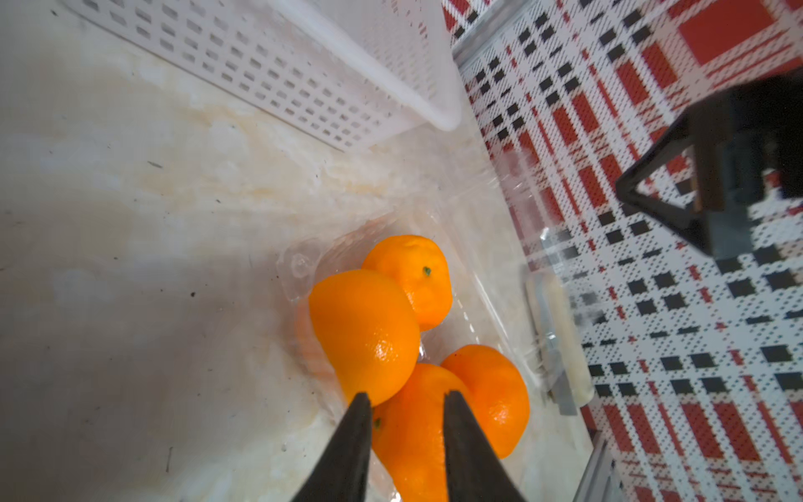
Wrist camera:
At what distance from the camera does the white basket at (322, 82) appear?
184 mm.

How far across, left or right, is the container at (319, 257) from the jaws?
66 mm to the left.

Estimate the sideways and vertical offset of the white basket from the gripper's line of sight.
54 mm to the left, 95 mm up.

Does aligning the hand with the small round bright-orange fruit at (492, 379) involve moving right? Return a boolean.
True

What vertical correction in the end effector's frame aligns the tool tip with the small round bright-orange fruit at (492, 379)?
80 mm down.

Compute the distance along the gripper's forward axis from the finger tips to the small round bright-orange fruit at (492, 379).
77 mm.

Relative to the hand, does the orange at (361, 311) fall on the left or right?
Left.

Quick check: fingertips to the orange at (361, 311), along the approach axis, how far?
59 mm.

